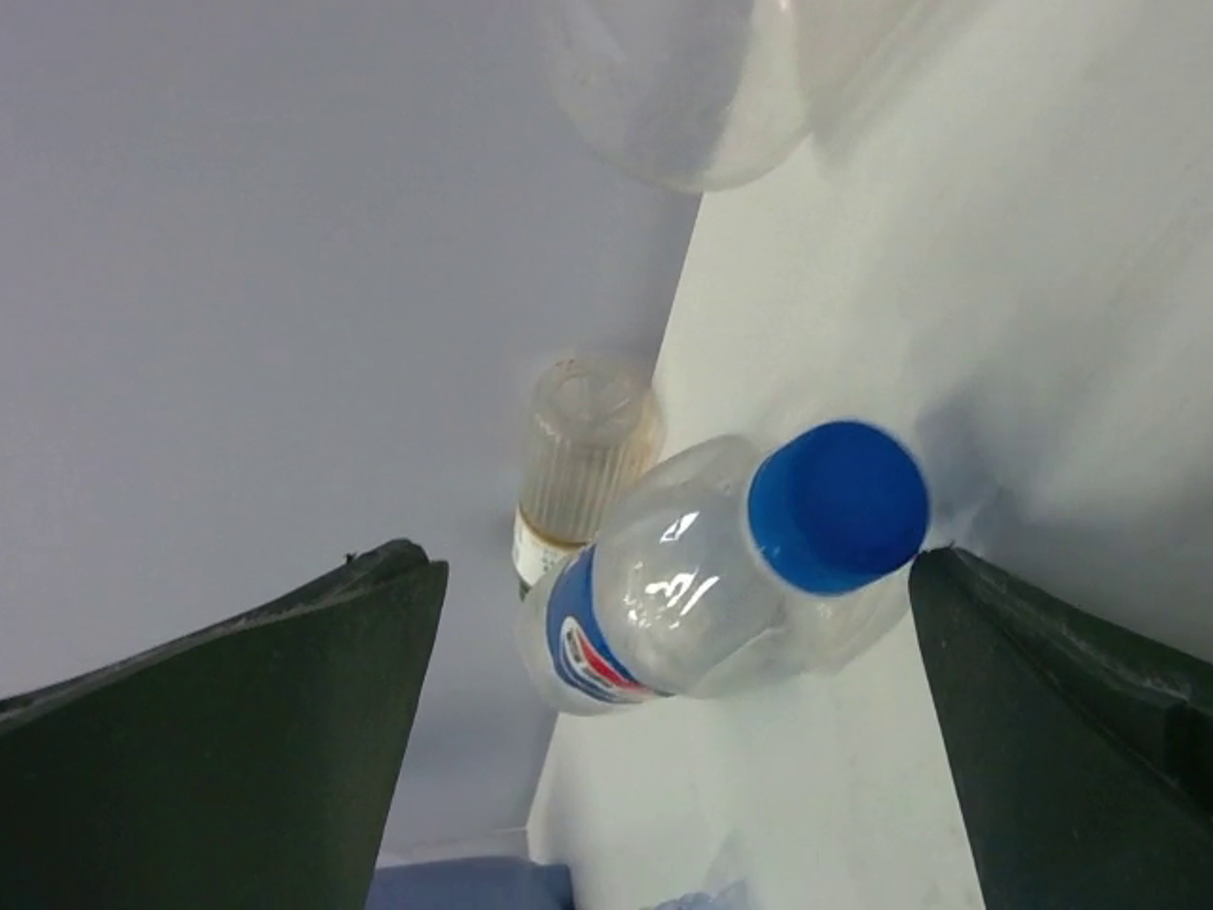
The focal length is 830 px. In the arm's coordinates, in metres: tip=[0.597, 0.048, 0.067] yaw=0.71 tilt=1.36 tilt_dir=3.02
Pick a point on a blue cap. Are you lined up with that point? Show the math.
Blue cap: at (836, 488)
Where the gripper would land if lowered vertically: (747, 550)
Error right in the image ~ 0.013 m
Error up in the image ~ 0.012 m
Image right, in the arm's axes = (cos(yaw), sin(yaw)) = (cos(0.71), sin(0.71)) = (0.758, 0.652)
Image up, in the arm's axes = (-sin(yaw), cos(yaw)) = (-0.652, 0.758)
Move = error right * image right + error up * image up = 0.013 * (0.758, 0.652) + 0.012 * (-0.652, 0.758) = (0.002, 0.018) m
Goal = tip + move = (0.597, 0.048) + (0.002, 0.018) = (0.599, 0.066) m
Distance to move = sqrt(0.002**2 + 0.018**2) = 0.018 m
Lined up (within 0.02 m)? 0.018 < 0.02, so yes
